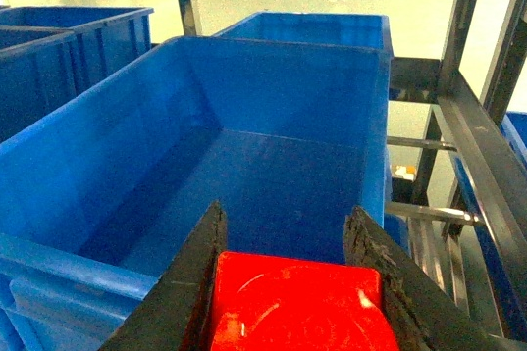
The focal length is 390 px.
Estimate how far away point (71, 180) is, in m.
0.41
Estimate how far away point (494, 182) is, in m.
0.61
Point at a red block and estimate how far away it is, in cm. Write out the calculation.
Position in the image: (296, 308)
Edges: (212, 301), (382, 301)
Span in pixels = 382 - 212 = 170 px
Physical span: about 2.9 cm
Distance from the camera = focal length * physical span / span in pixels = 390 * 2.9 / 170 = 6.7 cm
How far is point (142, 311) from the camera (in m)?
0.07
